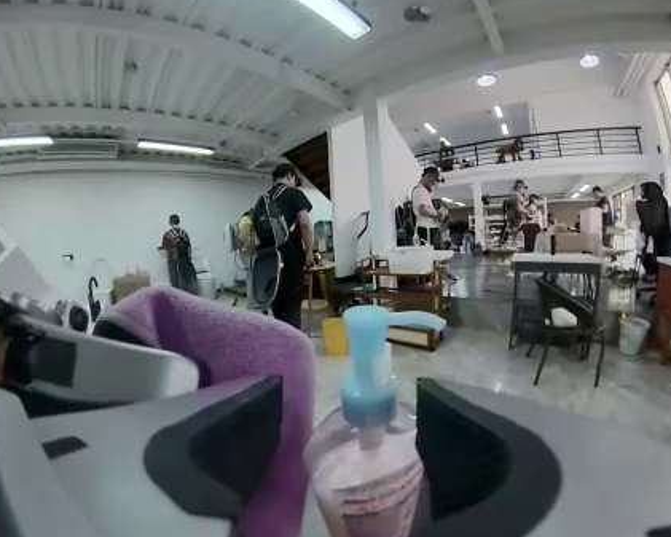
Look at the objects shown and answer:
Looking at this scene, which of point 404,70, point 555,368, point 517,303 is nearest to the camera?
point 555,368

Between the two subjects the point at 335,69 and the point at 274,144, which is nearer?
the point at 335,69

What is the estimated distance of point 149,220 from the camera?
3.744 meters

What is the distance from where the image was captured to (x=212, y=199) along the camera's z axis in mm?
4506

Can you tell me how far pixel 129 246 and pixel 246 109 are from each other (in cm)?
309.1

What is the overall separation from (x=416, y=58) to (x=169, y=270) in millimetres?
4839

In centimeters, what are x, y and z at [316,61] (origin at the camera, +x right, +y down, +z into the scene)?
(-21.9, -219.0, 206.2)

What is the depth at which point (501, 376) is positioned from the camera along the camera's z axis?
1383 mm

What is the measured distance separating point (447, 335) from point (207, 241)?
4.513m

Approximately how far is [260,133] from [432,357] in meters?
4.149

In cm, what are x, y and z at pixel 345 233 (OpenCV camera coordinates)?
(14.2, -52.1, 354.1)

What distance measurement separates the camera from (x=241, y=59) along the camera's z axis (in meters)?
1.757

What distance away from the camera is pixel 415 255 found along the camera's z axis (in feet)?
6.150

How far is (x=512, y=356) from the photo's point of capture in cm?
159.5

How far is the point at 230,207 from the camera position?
4.750 meters

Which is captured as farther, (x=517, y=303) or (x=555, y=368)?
(x=517, y=303)

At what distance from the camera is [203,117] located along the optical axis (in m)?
2.924
